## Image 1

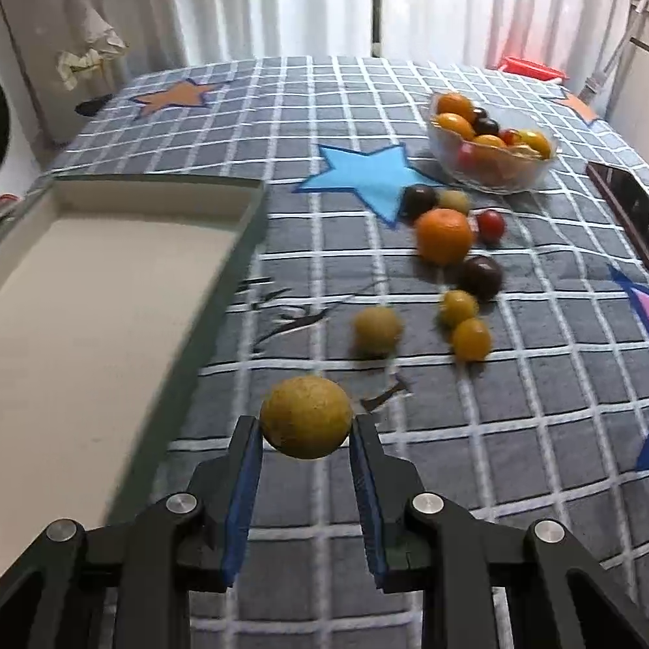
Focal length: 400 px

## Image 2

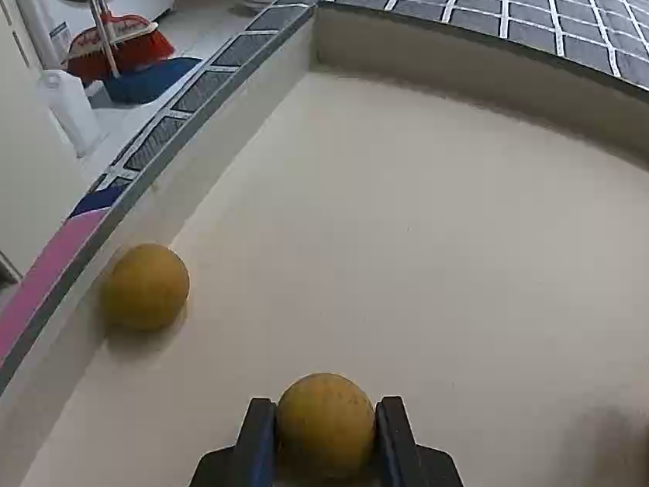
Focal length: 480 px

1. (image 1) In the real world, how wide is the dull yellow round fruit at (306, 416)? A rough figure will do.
1 in
